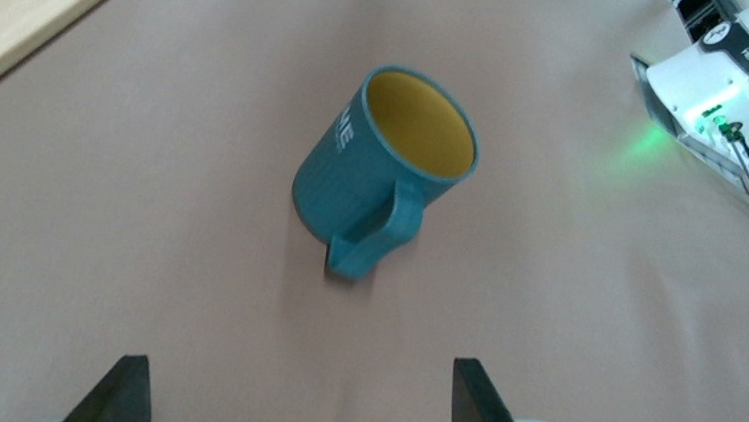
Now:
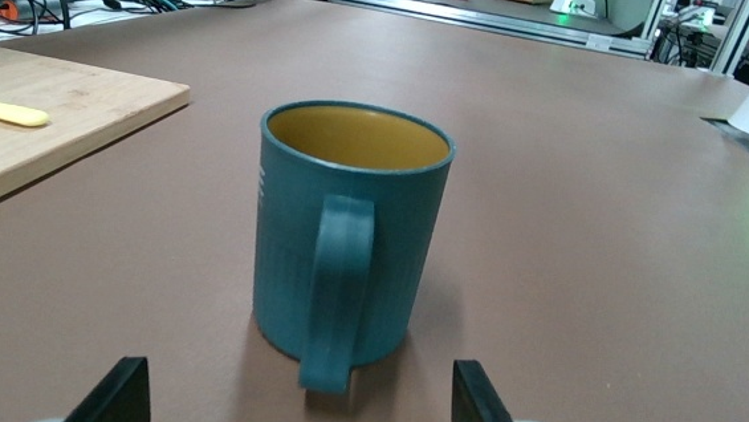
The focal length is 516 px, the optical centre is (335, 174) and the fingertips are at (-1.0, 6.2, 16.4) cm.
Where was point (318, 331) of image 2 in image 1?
[356, 242]
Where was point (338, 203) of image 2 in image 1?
[405, 191]
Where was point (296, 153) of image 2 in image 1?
[384, 141]
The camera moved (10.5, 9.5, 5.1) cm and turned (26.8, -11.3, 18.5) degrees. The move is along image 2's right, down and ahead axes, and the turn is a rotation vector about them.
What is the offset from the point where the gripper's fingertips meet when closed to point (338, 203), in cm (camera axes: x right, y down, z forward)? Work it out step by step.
Match in image 1: (405, 191)
Lens distortion: small
Corrected for the turn = (405, 191) rotated by (-26.8, 11.3, -18.5) degrees = (576, 412)
Parallax in x = 576 − 338 = 238 px
Pixels from centre = 576 − 335 = 241 px
Depth = (focal length × move right − pixels from centre × move ahead) ÷ parallax = (516 × 10.5 − 241 × 5.1) ÷ 238 = (5418 − 1229.1) ÷ 238 = 4188.9 ÷ 238 = 17.6 cm
Right of the camera = (x − centre x) × depth ÷ focal length = (338 − 335) × 17.6 ÷ 516 = 0.1 cm
Down from the camera = (y − centre y) × depth ÷ focal length = (203 − 174) × 17.6 ÷ 516 = 1.0 cm
From the fingertips = (right, down, depth) − fingertips = (0.1, 1.0, 17.6) − (-1.0, 6.2, 16.4) = (1.1, -5.2, 1.2) cm
Between the fingers? no
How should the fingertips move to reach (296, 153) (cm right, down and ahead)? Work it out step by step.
Match in image 1: (384, 141)
Lens distortion: small
Corrected for the turn = (384, 141) rotated by (-26.8, 11.3, -18.5) degrees = (526, 360)
Parallax in x = 526 − 296 = 230 px
Pixels from centre = 526 − 335 = 191 px
Depth = (focal length × move right − pixels from centre × move ahead) ÷ parallax = (516 × 10.5 − 191 × 5.1) ÷ 230 = (5418 − 974.1) ÷ 230 = 4443.9 ÷ 230 = 19.3 cm
Right of the camera = (x − centre x) × depth ÷ focal length = (296 − 335) × 19.3 ÷ 516 = -1.5 cm
Down from the camera = (y − centre y) × depth ÷ focal length = (153 − 174) × 19.3 ÷ 516 = -0.8 cm
From the fingertips = (right, down, depth) − fingertips = (-1.5, -0.8, 19.3) − (-1.0, 6.2, 16.4) = (-0.5, -7.0, 2.9) cm
Between the fingers? no
